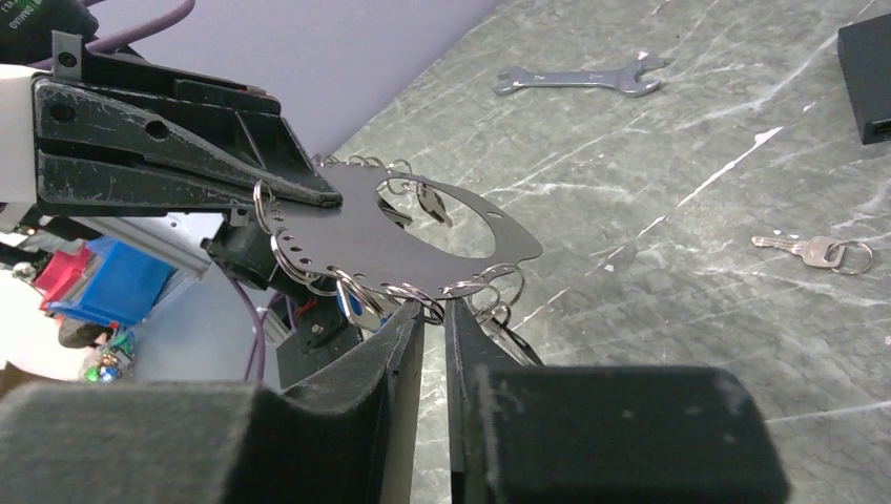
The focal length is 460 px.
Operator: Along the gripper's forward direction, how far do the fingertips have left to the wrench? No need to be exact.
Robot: Still 38 cm.
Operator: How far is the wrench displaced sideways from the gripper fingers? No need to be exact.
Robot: For the wrench: 18 cm right.
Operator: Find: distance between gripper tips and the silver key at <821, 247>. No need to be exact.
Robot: approx 30 cm
